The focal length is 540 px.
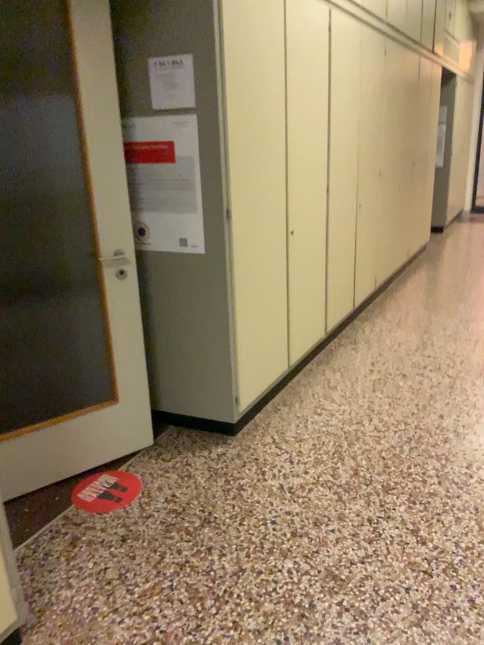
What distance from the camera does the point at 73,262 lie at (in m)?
2.66

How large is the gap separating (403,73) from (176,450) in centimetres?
399

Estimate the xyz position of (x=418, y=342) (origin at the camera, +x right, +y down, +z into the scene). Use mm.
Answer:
(1251, 192, 3797)

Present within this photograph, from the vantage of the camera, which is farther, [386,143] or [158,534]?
[386,143]

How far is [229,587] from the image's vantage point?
1815 mm

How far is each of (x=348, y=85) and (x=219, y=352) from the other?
2.17 m

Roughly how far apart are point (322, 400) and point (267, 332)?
1.70 ft

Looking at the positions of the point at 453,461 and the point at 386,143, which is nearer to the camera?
the point at 453,461

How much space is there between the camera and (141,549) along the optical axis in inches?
78.5

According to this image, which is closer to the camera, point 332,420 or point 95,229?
point 95,229

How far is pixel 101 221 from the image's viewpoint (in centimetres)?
225

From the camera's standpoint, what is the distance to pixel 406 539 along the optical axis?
79.1 inches

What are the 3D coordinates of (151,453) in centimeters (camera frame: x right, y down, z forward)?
(-44, 67, 263)

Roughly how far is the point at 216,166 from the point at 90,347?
121cm

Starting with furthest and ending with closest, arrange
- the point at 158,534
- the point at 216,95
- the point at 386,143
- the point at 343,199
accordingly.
1. the point at 386,143
2. the point at 343,199
3. the point at 216,95
4. the point at 158,534

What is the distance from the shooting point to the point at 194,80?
2.21 m

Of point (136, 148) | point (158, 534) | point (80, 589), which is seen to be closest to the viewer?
point (80, 589)

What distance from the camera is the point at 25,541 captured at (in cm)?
205

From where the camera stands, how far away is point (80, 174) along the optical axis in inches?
87.2

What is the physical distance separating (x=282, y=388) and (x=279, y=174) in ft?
4.02

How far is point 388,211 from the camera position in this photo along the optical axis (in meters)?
4.92

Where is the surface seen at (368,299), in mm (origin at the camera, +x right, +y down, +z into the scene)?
(1119, -137, 4746)

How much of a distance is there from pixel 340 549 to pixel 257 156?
1.74 meters
